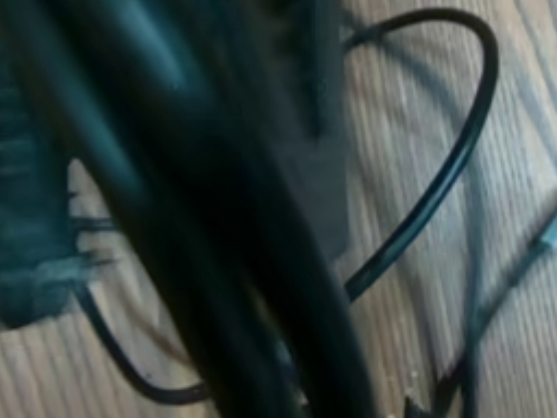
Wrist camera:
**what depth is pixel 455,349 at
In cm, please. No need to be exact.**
28 cm

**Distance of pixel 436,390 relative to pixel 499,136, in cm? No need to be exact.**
11 cm

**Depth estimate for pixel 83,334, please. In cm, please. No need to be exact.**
30 cm

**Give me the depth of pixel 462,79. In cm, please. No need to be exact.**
28 cm

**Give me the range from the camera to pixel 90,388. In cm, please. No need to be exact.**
30 cm

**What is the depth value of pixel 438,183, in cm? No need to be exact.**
28 cm

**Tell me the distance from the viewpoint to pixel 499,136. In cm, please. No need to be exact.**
28 cm

